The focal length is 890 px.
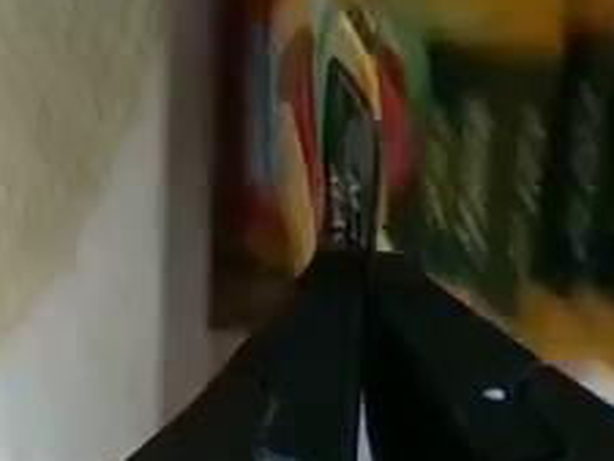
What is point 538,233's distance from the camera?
142 mm

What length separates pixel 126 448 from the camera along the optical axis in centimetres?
22.4

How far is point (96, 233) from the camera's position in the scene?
0.20 metres

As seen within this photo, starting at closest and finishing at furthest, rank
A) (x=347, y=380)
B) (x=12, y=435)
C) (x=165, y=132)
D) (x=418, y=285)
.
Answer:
1. (x=347, y=380)
2. (x=418, y=285)
3. (x=165, y=132)
4. (x=12, y=435)

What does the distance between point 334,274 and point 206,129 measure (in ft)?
0.34

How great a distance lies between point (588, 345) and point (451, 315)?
6.4cm

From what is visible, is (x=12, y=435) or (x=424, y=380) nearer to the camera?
(x=424, y=380)

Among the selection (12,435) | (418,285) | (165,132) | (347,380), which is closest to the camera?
(347,380)

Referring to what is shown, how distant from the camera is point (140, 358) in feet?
0.71

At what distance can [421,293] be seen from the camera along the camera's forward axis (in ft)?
0.31

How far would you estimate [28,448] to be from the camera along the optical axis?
0.729 feet

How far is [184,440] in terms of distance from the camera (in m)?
0.06

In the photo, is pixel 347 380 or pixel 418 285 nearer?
pixel 347 380

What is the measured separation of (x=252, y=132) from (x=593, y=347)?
0.08 metres

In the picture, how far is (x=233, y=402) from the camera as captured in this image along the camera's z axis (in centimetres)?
7.0

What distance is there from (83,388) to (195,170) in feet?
0.20

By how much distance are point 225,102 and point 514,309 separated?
81 mm

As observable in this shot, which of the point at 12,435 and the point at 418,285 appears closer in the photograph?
the point at 418,285

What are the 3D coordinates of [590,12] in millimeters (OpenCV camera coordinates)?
(42, -32, 130)

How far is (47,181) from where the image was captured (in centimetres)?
19.8

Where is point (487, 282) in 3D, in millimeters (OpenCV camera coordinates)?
(29, 8, 149)

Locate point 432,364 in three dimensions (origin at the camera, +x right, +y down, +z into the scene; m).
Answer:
(0.011, 0.012, 0.080)
